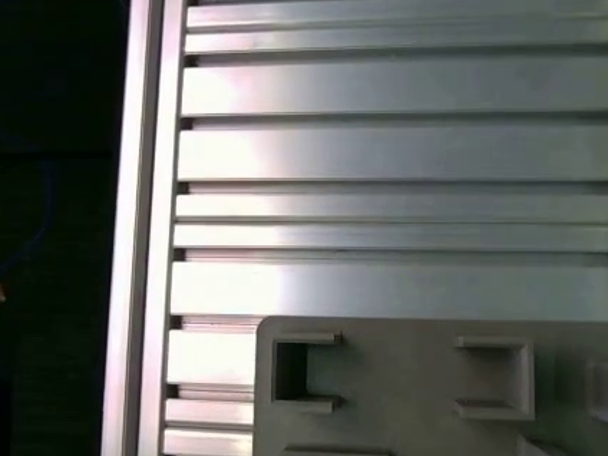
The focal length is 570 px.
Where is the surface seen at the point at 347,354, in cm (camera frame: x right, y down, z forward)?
(2.4, 6.9, 30.4)

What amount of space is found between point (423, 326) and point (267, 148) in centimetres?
13.6

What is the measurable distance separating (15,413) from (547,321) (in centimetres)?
120.9

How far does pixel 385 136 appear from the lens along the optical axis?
1.081ft

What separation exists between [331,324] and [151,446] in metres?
0.12

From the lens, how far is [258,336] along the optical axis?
1.034 feet

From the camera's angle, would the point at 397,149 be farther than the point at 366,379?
Yes

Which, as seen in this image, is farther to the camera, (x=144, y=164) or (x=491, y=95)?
(x=144, y=164)

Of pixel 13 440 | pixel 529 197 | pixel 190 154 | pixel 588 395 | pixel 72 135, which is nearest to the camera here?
pixel 588 395

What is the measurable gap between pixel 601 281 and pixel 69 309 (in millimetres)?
1140

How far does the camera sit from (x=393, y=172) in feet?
1.06

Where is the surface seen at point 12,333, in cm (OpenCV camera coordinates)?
(-62.9, 22.8, 122.0)

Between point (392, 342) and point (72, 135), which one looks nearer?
point (392, 342)

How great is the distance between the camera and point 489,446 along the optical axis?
284 mm

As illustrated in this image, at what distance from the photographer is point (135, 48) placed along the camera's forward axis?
362mm

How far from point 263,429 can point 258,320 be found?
0.198 ft

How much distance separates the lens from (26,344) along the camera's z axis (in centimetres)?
121.1

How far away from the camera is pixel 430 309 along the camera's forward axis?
307 millimetres

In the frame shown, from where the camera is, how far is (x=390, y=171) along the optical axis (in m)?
0.33

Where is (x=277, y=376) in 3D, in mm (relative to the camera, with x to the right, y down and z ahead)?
(-13, 72, 272)

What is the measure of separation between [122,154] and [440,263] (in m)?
0.20

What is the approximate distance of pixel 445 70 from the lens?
33.1cm

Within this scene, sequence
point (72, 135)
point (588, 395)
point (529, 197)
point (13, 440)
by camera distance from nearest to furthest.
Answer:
point (588, 395) → point (529, 197) → point (13, 440) → point (72, 135)
